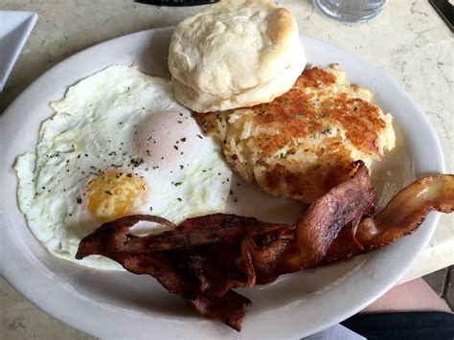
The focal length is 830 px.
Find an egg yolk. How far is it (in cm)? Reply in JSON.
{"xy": [115, 195], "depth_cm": 52.0}
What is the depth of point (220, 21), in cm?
56.3
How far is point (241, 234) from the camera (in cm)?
49.3
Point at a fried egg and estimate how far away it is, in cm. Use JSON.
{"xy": [116, 163], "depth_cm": 54.5}
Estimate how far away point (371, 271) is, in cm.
48.6
